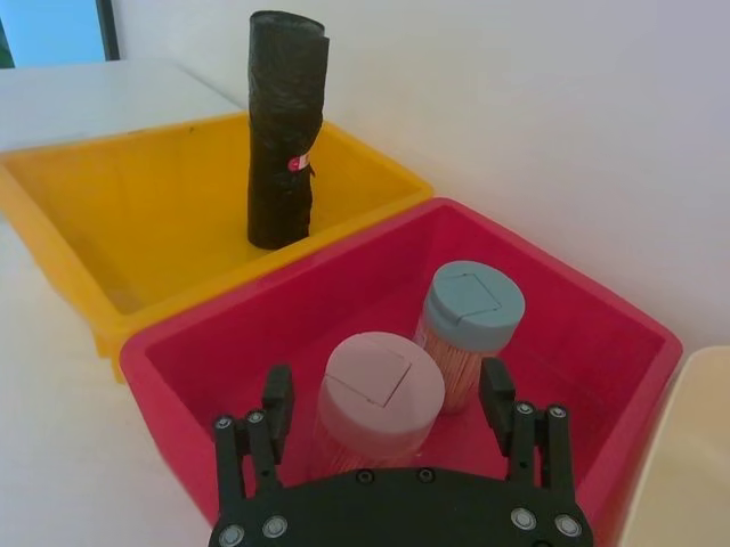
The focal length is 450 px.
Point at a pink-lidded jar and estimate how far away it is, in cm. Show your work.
Location: (379, 389)
Edges: (319, 401), (434, 417)
Size in the image = sqrt((434 - 319)^2 + (417 - 401)^2) = 116 px
True size ≈ 4.5 cm
Depth = focal length * true size / size in the image = 450 * 4.5 / 116 = 17.5 cm
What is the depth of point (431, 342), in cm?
23.6
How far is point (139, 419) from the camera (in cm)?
23.7
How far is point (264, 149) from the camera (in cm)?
30.1
